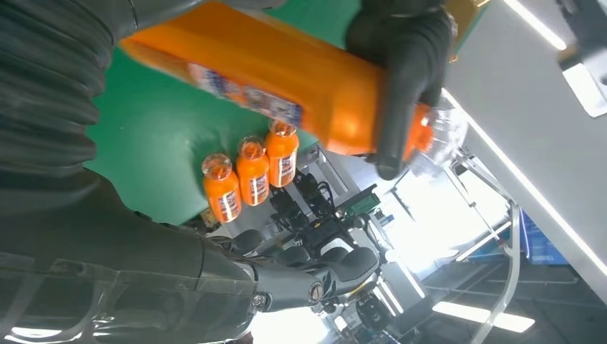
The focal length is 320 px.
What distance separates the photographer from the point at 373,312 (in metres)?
2.357

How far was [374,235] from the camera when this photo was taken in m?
2.282

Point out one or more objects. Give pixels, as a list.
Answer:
- bottle [286,79]

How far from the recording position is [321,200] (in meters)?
2.303
